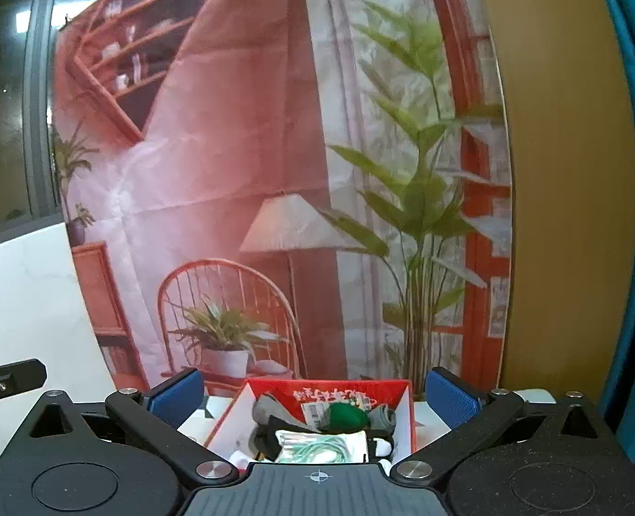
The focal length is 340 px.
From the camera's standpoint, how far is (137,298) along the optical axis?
3.128ft

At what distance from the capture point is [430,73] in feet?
2.110

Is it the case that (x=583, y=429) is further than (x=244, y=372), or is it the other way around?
(x=244, y=372)

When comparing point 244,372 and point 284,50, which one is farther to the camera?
point 244,372

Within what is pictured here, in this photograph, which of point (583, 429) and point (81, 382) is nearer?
point (583, 429)

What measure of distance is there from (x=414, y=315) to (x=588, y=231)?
48.2cm

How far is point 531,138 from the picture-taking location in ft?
2.006

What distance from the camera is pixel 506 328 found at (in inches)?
29.45

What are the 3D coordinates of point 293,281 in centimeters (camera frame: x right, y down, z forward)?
(-5.8, 5.7, 83.5)

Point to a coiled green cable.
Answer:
[324,448]

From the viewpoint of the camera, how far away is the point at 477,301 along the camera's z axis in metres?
0.752

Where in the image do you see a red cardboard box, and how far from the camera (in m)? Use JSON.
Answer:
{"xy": [405, 420], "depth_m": 0.510}

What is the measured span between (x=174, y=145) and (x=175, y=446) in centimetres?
88.4

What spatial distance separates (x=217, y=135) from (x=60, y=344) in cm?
106.8

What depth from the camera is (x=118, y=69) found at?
0.772 m

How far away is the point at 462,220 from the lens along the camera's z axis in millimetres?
714

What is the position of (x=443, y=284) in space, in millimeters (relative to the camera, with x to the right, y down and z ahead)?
(293, 59, 761)

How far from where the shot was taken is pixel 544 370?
710 mm

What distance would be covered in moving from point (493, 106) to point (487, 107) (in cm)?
1.3
